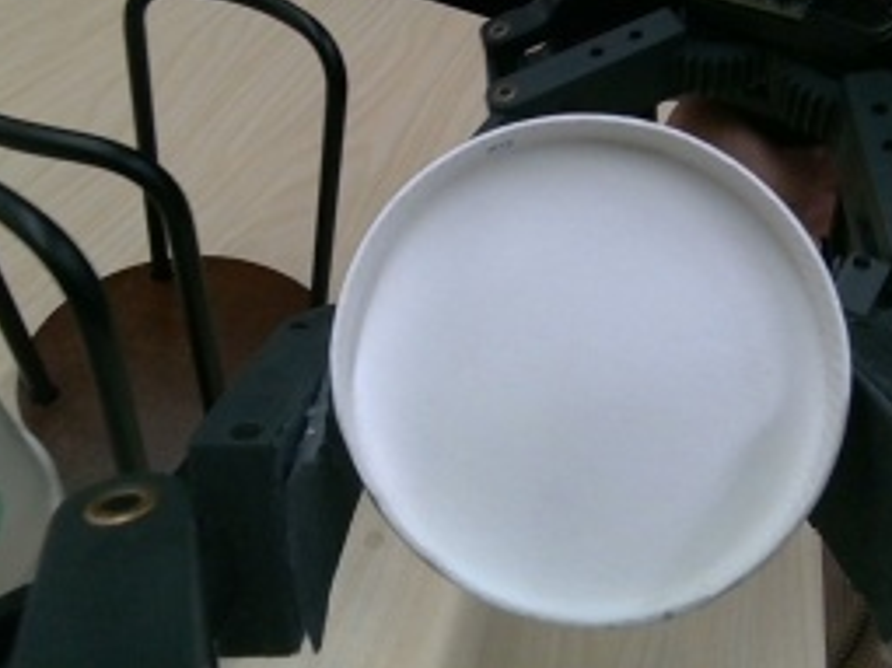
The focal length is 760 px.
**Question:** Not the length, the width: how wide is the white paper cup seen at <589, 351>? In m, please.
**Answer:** Roughly 0.053 meters

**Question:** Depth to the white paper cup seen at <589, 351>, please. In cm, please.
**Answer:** Roughly 8.1 centimeters

